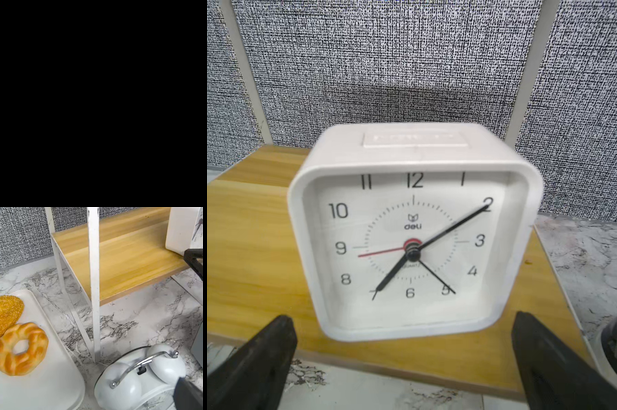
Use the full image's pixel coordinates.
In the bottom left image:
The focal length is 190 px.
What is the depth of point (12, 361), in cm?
34.6
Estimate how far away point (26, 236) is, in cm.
59.4
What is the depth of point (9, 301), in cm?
42.5
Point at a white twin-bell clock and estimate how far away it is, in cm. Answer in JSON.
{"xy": [138, 389], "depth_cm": 21.3}
